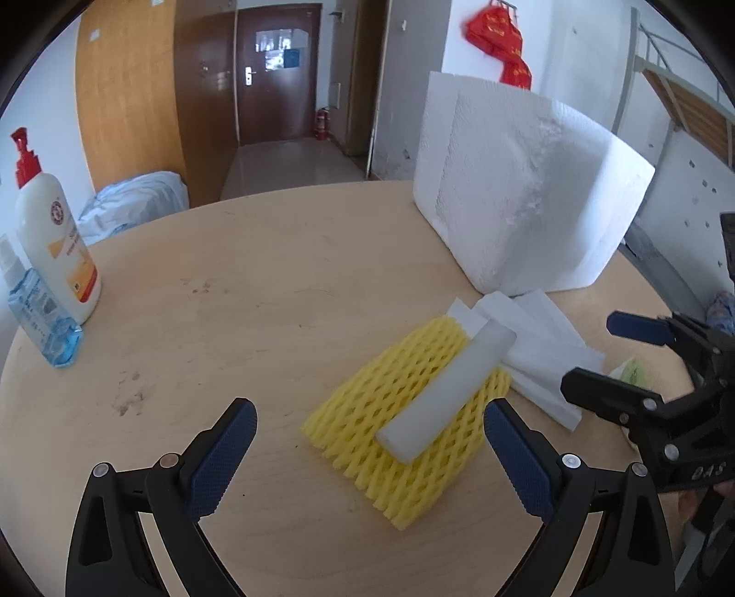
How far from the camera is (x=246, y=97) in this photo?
241.1 cm

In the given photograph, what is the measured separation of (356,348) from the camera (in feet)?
0.568

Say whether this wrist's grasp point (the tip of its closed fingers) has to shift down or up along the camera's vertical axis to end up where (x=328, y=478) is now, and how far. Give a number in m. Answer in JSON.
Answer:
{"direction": "down", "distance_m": 0.043}

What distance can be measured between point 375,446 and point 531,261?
0.559 feet

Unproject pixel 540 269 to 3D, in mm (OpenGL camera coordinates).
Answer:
(138, 40, -195)

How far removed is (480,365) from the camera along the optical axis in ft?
0.496

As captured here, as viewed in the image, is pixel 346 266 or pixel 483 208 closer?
pixel 483 208

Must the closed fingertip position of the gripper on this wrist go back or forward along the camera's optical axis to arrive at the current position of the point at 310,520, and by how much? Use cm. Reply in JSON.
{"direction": "back", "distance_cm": 2.5}

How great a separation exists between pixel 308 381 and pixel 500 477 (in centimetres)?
12.1

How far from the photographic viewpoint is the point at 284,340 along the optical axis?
0.565ft

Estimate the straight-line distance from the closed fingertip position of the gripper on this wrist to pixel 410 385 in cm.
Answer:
2.2

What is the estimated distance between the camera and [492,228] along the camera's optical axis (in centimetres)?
18.1

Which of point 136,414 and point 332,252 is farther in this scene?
point 332,252

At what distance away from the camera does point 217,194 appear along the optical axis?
1.780 m

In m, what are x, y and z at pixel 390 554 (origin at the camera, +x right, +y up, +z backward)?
(0.010, -0.109, -0.097)

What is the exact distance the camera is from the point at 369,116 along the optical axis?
2.118 meters

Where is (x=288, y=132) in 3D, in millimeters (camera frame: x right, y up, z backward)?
(-1060, 2429, -2988)

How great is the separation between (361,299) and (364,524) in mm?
145

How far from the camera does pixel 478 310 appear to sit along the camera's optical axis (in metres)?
0.195

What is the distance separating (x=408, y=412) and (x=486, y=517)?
0.239 ft

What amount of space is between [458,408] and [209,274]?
21.0 cm

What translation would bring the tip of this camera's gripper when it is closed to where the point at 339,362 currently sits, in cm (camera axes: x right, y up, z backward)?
(-1.8, 0.9, -3.5)

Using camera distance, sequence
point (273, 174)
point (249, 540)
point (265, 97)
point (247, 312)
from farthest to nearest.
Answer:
point (265, 97), point (273, 174), point (247, 312), point (249, 540)

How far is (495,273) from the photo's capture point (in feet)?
0.634

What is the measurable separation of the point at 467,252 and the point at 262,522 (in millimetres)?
231

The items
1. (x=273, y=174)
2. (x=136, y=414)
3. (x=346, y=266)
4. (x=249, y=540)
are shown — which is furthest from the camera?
(x=273, y=174)

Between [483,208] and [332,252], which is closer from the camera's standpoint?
[483,208]
